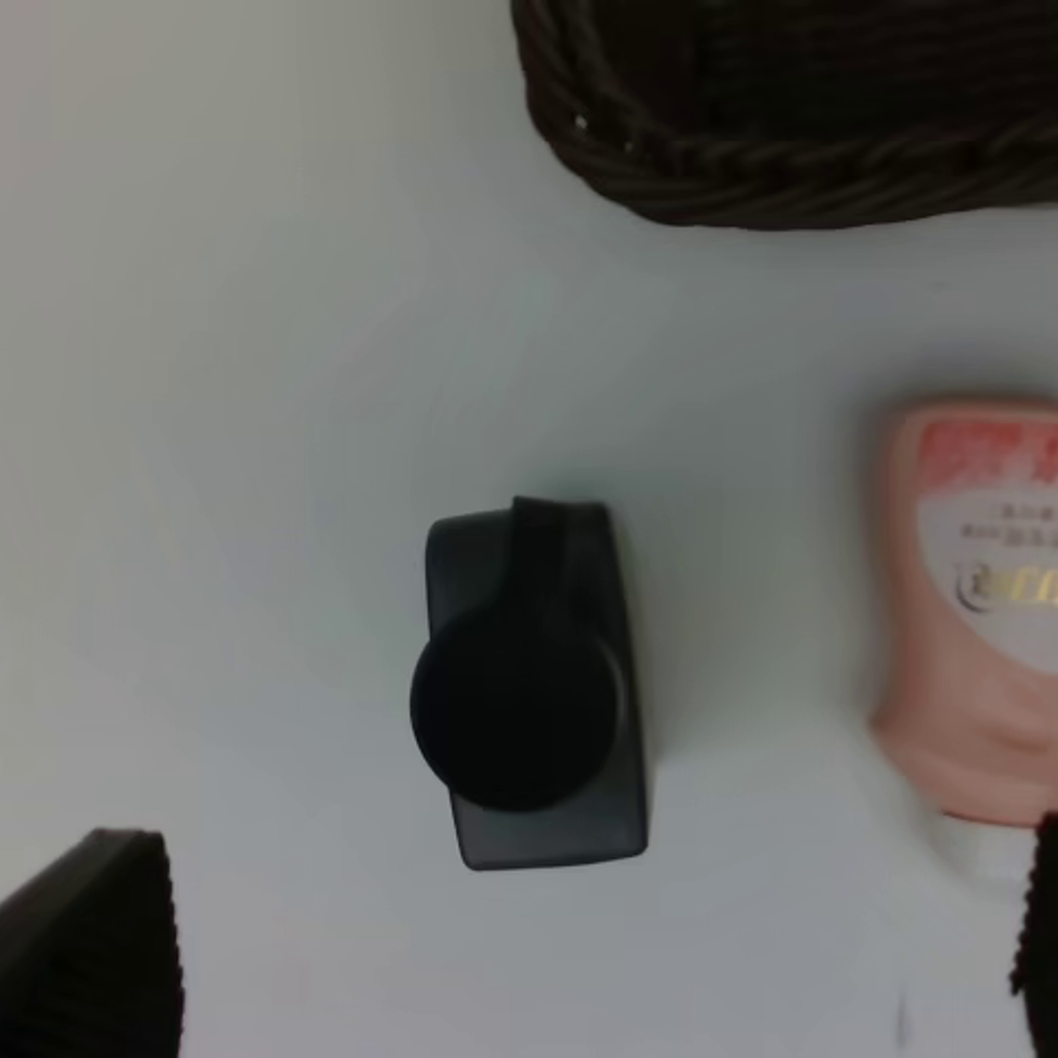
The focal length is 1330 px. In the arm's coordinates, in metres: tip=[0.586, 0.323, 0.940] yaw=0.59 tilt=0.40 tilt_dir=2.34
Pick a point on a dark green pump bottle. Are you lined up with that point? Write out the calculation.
Dark green pump bottle: at (532, 693)
Where the gripper would land: (623, 734)
Error right in the image ≈ -0.014 m
Error up in the image ≈ 0.007 m
Image right, in the arm's axes = (cos(yaw), sin(yaw)) = (cos(0.59), sin(0.59)) = (0.831, 0.556)
Image up, in the arm's axes = (-sin(yaw), cos(yaw)) = (-0.556, 0.831)
Move = error right × image right + error up × image up = -0.014 × (0.831, 0.556) + 0.007 × (-0.556, 0.831) = (-0.016, -0.002) m
Goal = tip + move = (0.586, 0.323) + (-0.016, -0.002) = (0.570, 0.321) m
Length of the move = √((-0.016)² + (-0.002)²) = 0.016 m
Lined up (within 0.02 m)? 0.016 < 0.02, so yes
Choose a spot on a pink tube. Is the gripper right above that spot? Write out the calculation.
Pink tube: at (999, 598)
Where the gripper would land: (623, 734)
Error right in the image ≈ 0.080 m
Error up in the image ≈ 0.015 m
Image right, in the arm's axes = (cos(yaw), sin(yaw)) = (cos(0.59), sin(0.59)) = (0.831, 0.556)
Image up, in the arm's axes = (-sin(yaw), cos(yaw)) = (-0.556, 0.831)
Move = error right × image right + error up × image up = 0.080 × (0.831, 0.556) + 0.015 × (-0.556, 0.831) = (0.058, 0.057) m
Goal = tip + move = (0.586, 0.323) + (0.058, 0.057) = (0.644, 0.380) m
Length of the move = √(0.058² + 0.057²) = 0.081 m
Lined up (within 0.02 m)? 0.081 ≥ 0.02, so no
